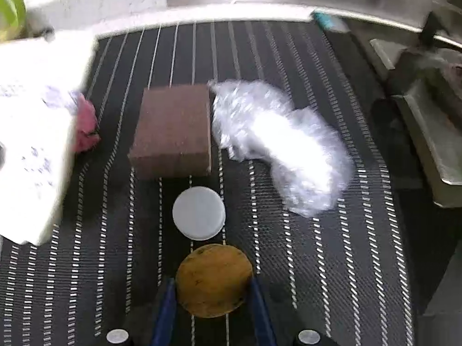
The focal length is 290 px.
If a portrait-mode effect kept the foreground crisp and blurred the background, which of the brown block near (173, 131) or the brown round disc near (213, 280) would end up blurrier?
the brown block
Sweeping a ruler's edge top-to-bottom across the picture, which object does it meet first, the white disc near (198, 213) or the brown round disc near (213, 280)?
the white disc
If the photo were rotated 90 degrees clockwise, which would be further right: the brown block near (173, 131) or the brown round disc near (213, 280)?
the brown block
